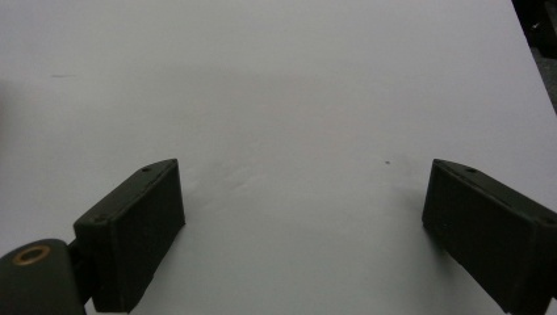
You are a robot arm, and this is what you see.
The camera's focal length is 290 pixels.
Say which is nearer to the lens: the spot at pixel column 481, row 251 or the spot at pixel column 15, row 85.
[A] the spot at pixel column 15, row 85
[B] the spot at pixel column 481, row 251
[B]
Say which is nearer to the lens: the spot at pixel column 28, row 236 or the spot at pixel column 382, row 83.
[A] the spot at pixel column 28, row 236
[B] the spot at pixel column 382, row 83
[A]
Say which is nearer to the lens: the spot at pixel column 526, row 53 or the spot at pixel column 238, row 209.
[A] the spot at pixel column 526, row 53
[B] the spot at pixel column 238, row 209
[B]
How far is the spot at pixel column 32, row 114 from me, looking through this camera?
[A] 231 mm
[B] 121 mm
[B]
